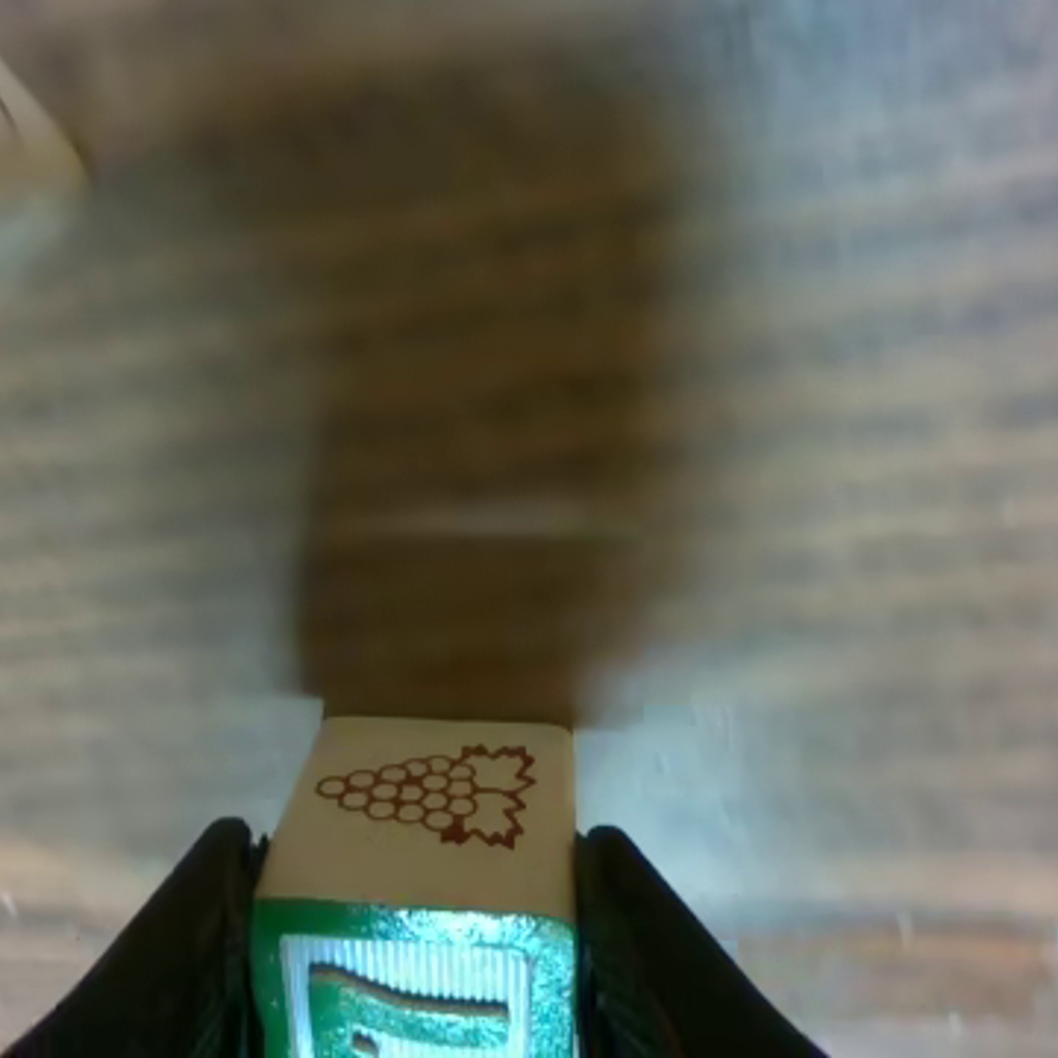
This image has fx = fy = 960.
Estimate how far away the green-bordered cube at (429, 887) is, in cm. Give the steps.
Actual span: about 2.7 cm
Edges: (260, 887), (571, 887)
Span in the image = 571 - 260 = 311 px
Distance from the camera = focal length * actual span / span in the image = 960 * 2.7 / 311 = 8.3 cm
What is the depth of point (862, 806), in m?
0.109
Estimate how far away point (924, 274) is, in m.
0.088
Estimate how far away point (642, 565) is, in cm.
10.1
